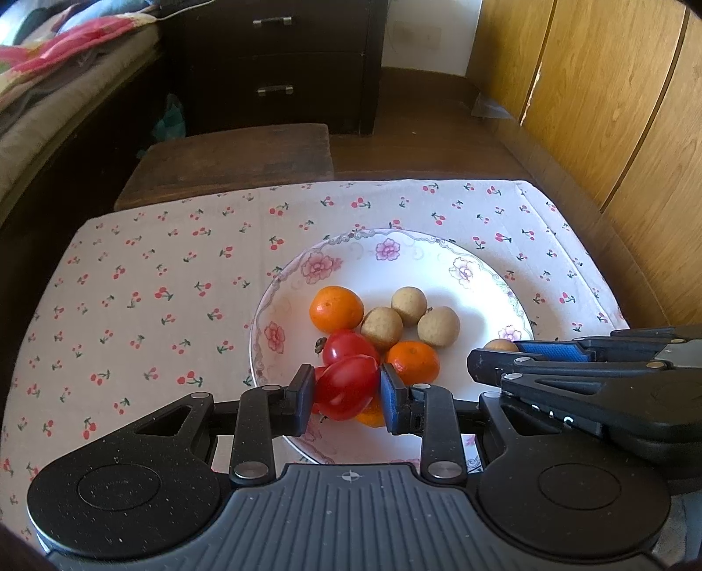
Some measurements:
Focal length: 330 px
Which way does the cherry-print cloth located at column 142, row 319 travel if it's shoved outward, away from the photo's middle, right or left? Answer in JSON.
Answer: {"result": "left"}
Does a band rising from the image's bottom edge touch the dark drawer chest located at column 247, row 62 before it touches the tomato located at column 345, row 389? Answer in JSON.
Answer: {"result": "no"}
